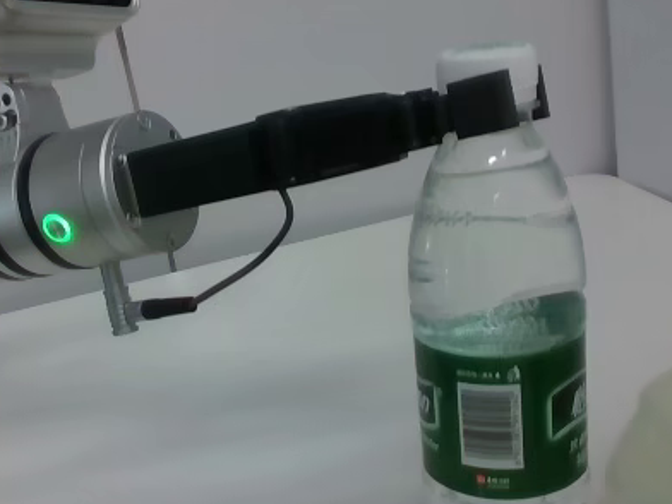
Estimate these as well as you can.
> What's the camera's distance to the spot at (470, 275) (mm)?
359 mm
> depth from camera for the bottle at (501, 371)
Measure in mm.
357 mm
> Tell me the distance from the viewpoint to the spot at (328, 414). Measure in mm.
558 mm
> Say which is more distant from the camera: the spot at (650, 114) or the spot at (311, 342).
the spot at (650, 114)
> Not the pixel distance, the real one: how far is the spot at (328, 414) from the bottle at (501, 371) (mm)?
216 mm
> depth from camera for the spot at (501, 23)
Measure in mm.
791 mm
